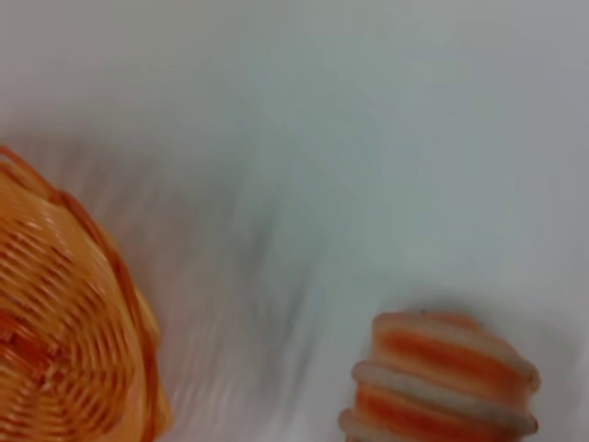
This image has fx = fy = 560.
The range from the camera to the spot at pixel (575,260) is 8 inches.
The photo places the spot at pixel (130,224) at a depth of 9 inches.
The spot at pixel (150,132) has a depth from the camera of 9 inches.
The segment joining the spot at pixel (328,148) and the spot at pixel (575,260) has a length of 4 inches.
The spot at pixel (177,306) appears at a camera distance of 9 inches.
